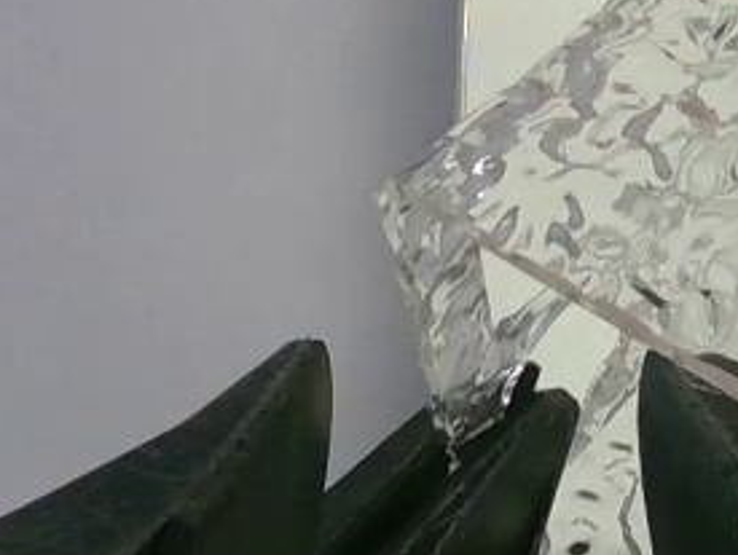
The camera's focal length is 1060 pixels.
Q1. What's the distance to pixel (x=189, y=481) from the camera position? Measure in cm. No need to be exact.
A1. 10cm

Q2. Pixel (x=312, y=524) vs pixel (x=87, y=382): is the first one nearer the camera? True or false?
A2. true

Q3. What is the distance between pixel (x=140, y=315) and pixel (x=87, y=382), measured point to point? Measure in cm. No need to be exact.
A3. 5cm

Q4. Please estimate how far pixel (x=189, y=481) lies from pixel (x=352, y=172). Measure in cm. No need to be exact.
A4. 61cm

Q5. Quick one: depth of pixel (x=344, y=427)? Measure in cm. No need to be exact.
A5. 72cm

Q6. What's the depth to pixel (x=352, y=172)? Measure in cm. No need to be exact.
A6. 70cm

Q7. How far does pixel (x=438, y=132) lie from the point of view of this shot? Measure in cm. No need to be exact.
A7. 72cm

